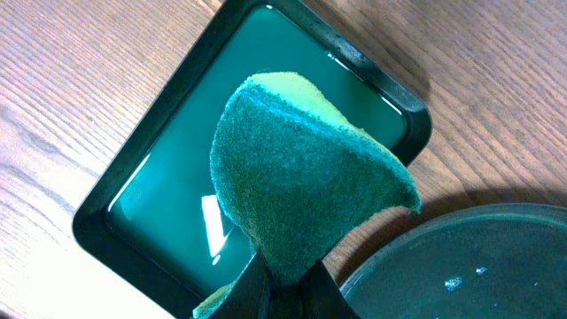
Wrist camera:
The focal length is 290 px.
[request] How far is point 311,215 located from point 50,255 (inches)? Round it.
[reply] About 13 in
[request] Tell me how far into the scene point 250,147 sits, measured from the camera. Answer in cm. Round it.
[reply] About 8 cm
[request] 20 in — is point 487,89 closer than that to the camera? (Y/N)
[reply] Y
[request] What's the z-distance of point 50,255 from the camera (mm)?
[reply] About 292 mm
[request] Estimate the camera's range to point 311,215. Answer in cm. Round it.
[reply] About 8 cm
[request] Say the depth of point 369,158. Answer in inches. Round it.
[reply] About 3 in
